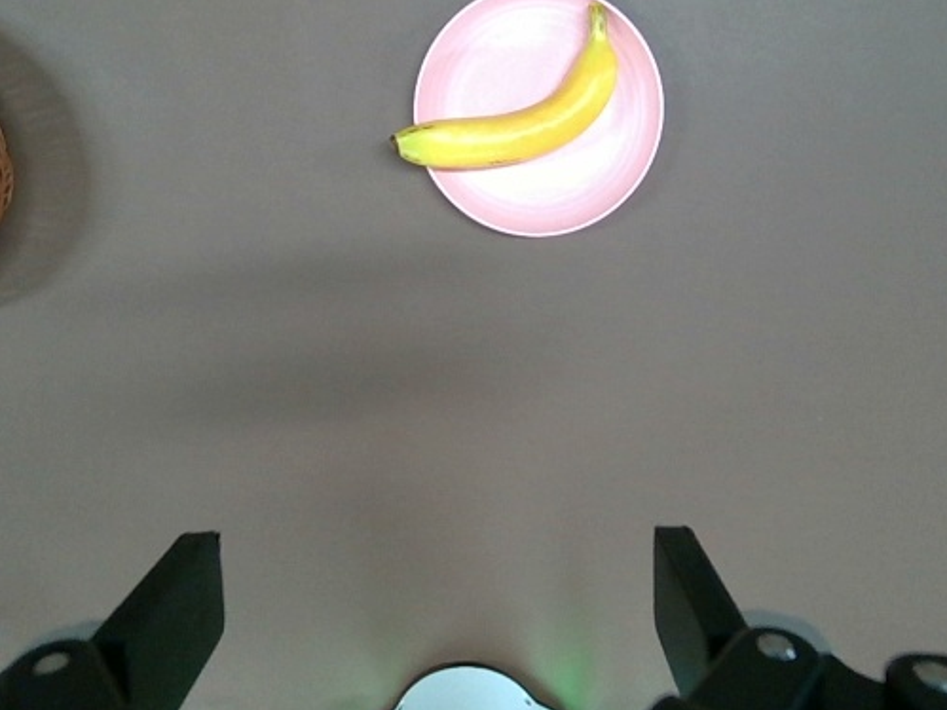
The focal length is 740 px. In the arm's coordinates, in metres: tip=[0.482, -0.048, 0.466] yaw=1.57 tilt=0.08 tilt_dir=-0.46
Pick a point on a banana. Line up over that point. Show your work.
Banana: pixel (496, 139)
Spot straight below the gripper: (488, 240)
Gap right in the image ~ 0.007 m
Gap up in the image ~ 0.085 m
Image right, in the arm's axes = (cos(yaw), sin(yaw)) = (cos(1.57), sin(1.57)) = (0.001, 1.000)
Image up, in the arm's axes = (-sin(yaw), cos(yaw)) = (-1.000, 0.001)
Move = gap right * image right + gap up * image up = 0.007 * (0.001, 1.000) + 0.085 * (-1.000, 0.001) = (-0.085, 0.007) m
Goal = tip + move = (0.482, -0.048) + (-0.085, 0.007) = (0.397, -0.041) m
Distance to move = sqrt((-0.085)**2 + 0.007**2) = 0.085 m
Lined up to begin with (within 0.02 m)? 0.085 >= 0.02, so no
